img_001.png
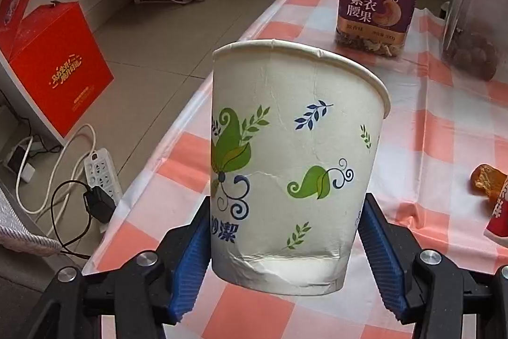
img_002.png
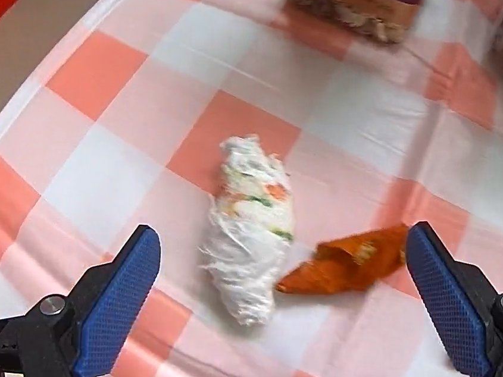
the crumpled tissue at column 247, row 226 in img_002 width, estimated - 0.038 m
